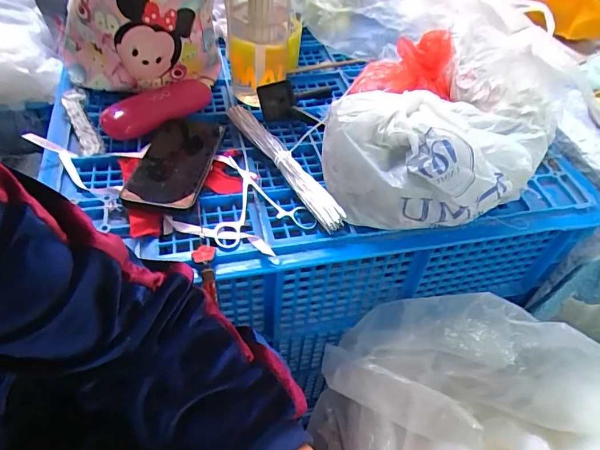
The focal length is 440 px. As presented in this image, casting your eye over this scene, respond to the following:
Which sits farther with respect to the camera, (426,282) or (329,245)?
(426,282)

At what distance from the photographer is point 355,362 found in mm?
488

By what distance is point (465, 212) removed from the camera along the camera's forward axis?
43.4 centimetres

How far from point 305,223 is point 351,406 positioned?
222 millimetres

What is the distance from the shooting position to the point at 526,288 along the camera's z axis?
61.9 cm

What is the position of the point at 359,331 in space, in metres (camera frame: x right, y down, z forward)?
(0.073, 0.132, 0.541)

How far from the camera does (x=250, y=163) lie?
554 mm

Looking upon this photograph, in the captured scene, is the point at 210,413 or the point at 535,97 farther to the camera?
the point at 535,97

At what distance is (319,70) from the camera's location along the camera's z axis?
0.707m

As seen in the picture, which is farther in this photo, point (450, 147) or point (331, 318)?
point (331, 318)

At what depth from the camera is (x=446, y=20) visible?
61.9 cm

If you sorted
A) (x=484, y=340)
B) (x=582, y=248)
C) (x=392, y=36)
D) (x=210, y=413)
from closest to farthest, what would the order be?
(x=210, y=413) → (x=484, y=340) → (x=582, y=248) → (x=392, y=36)

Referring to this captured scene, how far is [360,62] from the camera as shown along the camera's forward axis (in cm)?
72.0

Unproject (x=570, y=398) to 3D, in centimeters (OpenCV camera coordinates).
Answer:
(32.1, 20.6, 51.9)

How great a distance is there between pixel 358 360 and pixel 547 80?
1.351 feet

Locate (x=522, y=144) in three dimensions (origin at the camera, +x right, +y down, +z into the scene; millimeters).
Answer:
(238, -87, 467)

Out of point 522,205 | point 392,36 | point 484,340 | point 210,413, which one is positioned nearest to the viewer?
point 210,413

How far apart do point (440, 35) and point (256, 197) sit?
322 mm

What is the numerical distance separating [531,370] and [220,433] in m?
0.331

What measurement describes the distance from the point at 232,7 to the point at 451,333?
492 millimetres

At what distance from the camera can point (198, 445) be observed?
0.984 feet

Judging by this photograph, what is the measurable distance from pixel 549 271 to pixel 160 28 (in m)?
0.599

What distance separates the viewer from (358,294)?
0.535 metres
